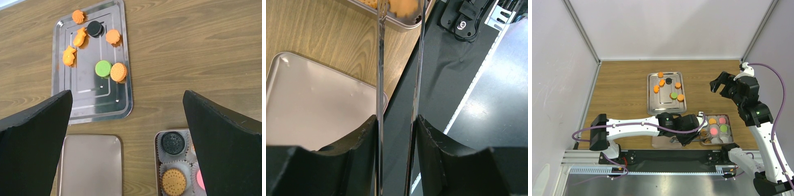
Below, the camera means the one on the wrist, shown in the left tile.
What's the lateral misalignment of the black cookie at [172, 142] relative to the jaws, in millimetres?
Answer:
Right: 97 mm.
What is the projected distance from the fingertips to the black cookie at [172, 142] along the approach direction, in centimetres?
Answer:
7.1 cm.
